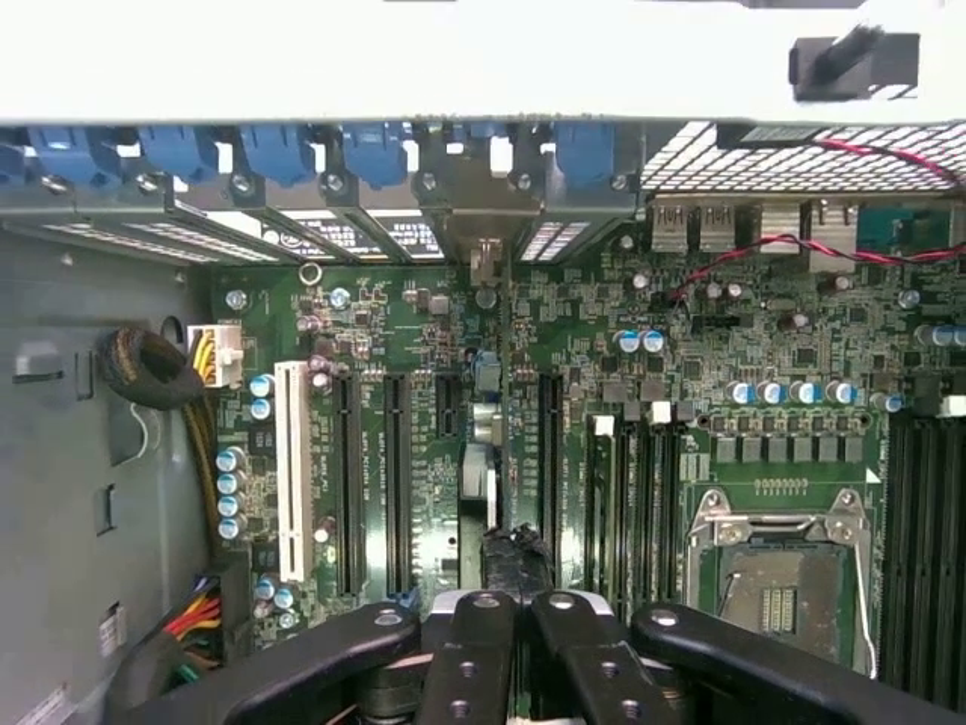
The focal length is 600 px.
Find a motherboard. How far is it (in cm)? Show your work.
Position in the image: (686, 437)
Edge pixels: (219, 422), (890, 452)
Size in pixels = sqrt((890 - 219)^2 + (452 - 422)^2) = 672 px
Actual size: about 27.4 cm
Distance from the camera = focal length * actual size / size in pixels = 600 * 27.4 / 672 = 24.5 cm
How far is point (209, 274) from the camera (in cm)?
23.6
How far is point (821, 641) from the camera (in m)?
0.24
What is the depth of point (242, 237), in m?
0.17
